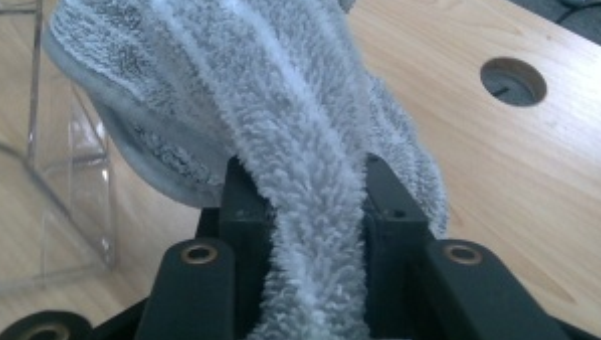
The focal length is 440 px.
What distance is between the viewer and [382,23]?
0.369 meters

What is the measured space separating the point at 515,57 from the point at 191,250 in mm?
362

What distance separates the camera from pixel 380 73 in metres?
0.341

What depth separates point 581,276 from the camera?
0.274 m

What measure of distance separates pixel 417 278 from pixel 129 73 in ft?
0.286

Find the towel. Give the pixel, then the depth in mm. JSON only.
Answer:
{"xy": [242, 69], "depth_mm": 90}

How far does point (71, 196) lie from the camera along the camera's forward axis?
268mm

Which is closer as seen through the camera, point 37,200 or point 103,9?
point 103,9

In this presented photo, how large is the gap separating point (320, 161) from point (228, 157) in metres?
0.028

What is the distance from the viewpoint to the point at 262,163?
86 mm

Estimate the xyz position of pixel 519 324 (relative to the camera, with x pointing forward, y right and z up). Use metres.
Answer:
(0.057, 0.027, -0.019)

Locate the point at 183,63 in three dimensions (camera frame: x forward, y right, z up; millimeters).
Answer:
(94, -26, 24)

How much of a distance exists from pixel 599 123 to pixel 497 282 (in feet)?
1.086

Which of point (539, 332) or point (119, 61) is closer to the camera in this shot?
point (539, 332)

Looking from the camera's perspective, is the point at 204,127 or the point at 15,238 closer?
the point at 204,127

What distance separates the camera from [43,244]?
25.1 cm

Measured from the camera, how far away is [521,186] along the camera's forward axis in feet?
0.988

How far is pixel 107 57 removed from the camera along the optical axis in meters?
0.114
